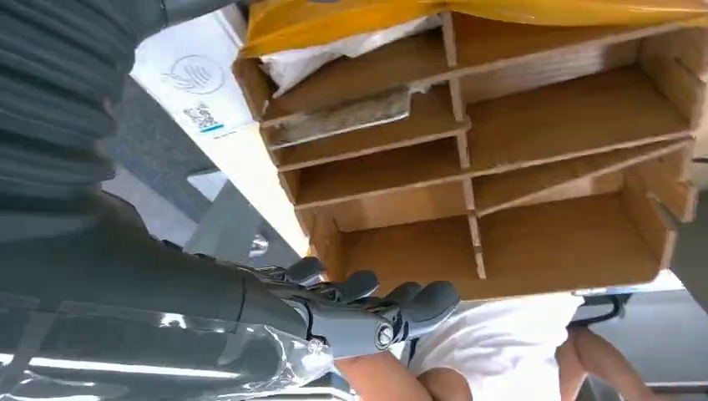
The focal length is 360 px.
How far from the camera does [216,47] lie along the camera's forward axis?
0.680 ft

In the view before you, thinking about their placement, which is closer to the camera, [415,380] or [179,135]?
[415,380]

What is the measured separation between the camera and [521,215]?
247 millimetres

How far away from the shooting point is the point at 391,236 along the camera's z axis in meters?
0.267

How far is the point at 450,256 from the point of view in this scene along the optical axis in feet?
0.803

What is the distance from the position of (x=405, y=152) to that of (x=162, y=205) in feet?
5.864

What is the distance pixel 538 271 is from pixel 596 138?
0.287 ft

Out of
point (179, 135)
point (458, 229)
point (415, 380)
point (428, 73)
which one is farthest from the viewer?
point (179, 135)

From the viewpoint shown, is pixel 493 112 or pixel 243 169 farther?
pixel 243 169

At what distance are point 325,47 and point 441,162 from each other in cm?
8.5

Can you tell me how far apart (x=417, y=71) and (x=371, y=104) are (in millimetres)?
27

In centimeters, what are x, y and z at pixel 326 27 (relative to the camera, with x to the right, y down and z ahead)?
(-1.3, -8.2, 16.7)

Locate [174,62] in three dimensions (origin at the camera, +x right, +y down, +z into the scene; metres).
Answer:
(-0.107, -0.084, 0.214)

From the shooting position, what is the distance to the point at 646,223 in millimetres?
209

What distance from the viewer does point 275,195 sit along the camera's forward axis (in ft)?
1.213

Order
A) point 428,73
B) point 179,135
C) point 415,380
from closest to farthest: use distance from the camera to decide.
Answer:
point 428,73 → point 415,380 → point 179,135

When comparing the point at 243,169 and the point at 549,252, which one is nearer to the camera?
the point at 549,252

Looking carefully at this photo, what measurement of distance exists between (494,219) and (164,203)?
1.764m

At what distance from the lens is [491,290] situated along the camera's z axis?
0.225 meters

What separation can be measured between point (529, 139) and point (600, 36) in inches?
2.16

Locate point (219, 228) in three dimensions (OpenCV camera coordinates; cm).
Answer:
(-50.4, 9.5, 135.2)

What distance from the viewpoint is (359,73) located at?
0.182 m

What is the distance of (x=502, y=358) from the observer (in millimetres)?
714
